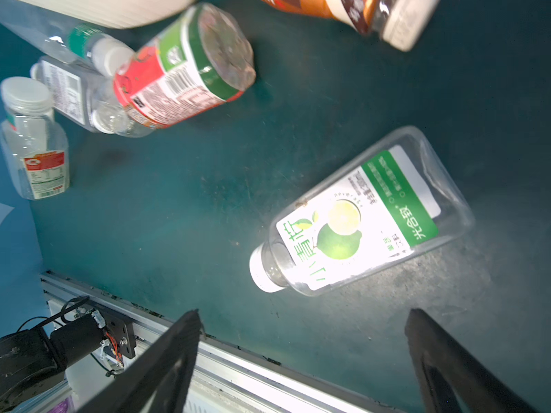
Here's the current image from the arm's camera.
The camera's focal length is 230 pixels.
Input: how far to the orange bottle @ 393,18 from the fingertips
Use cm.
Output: 15.3
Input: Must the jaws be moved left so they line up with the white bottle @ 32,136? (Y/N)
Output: Y.
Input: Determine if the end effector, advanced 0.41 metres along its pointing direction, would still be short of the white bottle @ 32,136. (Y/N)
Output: N.
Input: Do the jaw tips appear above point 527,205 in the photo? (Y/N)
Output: N.
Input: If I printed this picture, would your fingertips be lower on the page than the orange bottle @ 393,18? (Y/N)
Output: Y.
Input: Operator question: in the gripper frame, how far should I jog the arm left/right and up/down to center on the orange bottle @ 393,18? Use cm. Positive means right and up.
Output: 5.4, 10.9
